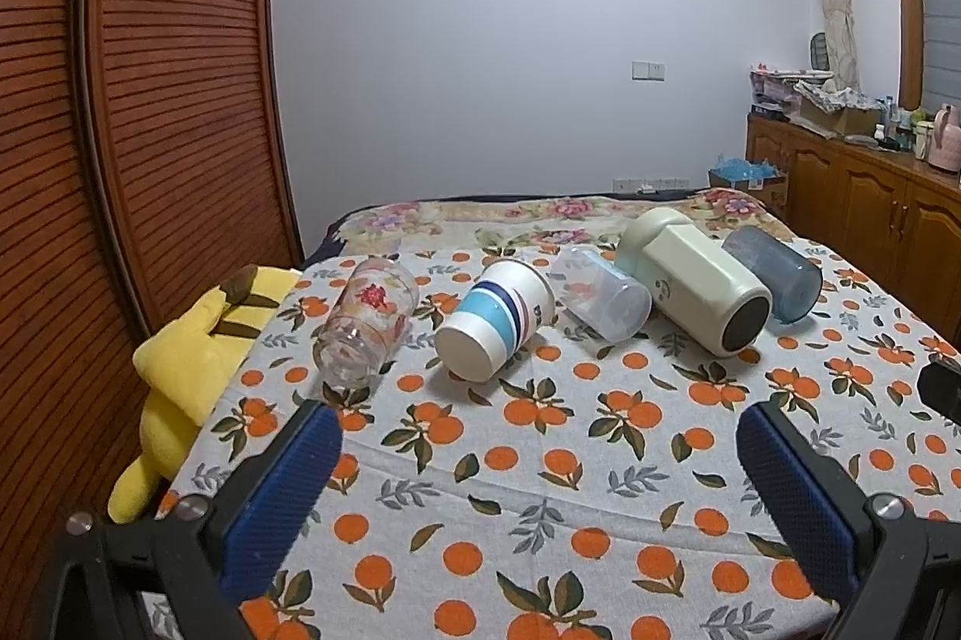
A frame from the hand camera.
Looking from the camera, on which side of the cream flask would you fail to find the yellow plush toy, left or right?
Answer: right
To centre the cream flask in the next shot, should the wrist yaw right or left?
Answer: right
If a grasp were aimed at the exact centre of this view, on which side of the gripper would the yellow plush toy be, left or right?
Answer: left
